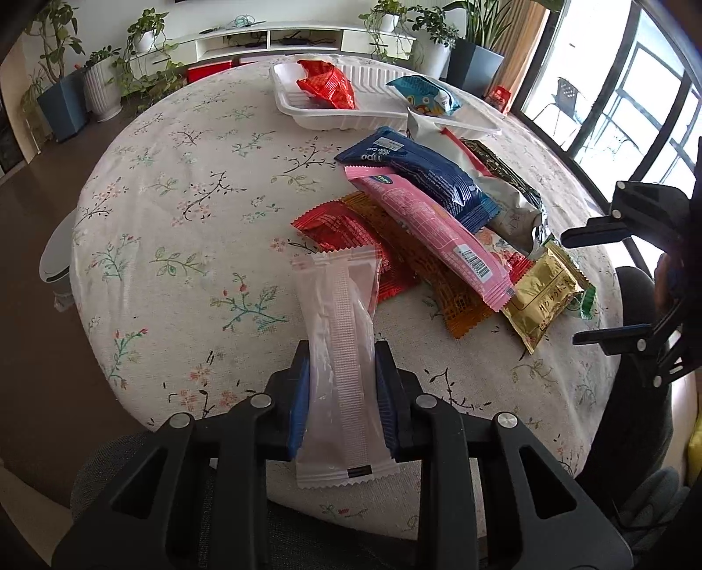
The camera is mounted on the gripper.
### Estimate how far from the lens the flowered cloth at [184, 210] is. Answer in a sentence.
The depth of the flowered cloth at [184, 210] is 17.0 centimetres.

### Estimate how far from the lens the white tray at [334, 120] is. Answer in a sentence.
The depth of the white tray at [334, 120] is 22.5 centimetres.

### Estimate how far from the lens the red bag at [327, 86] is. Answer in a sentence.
The depth of the red bag at [327, 86] is 23.0 centimetres.

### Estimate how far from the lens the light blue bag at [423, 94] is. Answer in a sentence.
The depth of the light blue bag at [423, 94] is 28.1 centimetres.

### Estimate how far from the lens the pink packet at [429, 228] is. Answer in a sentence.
The depth of the pink packet at [429, 228] is 13.6 centimetres.

